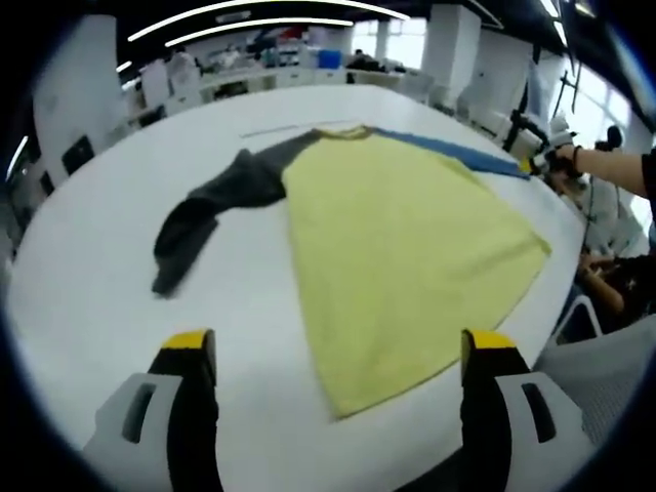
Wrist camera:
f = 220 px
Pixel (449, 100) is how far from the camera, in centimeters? about 283.4 centimeters
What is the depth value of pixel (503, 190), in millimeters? about 325 millimeters
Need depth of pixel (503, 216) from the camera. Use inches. about 10.4 inches
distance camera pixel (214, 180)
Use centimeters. about 26.8 centimeters
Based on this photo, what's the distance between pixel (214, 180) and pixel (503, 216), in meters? about 0.435 meters
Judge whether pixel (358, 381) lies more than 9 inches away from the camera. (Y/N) N
